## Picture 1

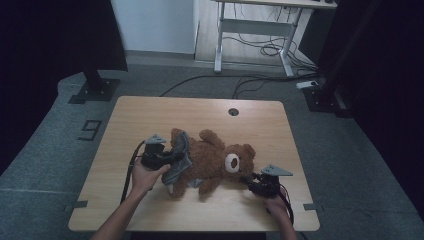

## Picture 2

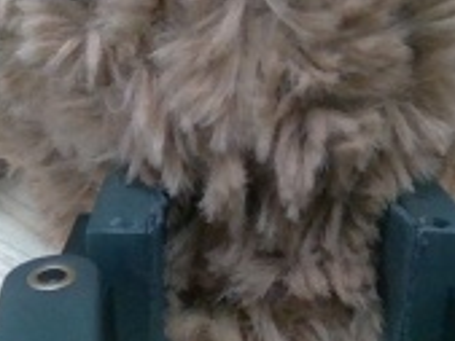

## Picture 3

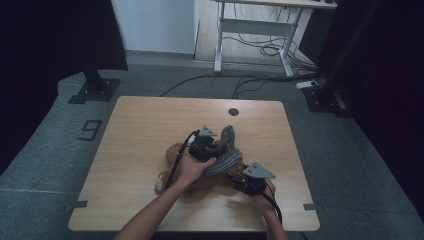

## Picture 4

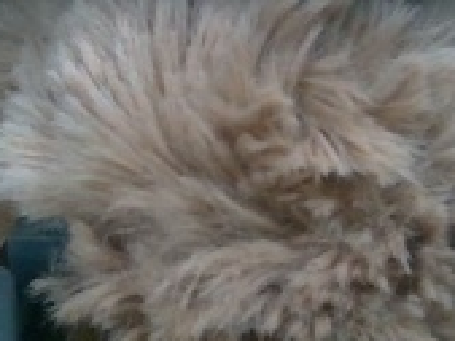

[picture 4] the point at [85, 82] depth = 7.4 cm
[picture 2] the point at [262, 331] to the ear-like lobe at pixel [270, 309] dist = 0.3 cm
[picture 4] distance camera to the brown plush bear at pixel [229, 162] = 7.1 cm
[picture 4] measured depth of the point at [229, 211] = 7.0 cm
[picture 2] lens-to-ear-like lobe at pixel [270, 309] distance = 8.3 cm
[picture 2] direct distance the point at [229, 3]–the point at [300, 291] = 3.9 cm
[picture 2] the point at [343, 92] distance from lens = 7.5 cm
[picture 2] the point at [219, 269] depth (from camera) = 8.2 cm
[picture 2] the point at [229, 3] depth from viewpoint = 7.4 cm
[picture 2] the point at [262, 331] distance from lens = 8.3 cm
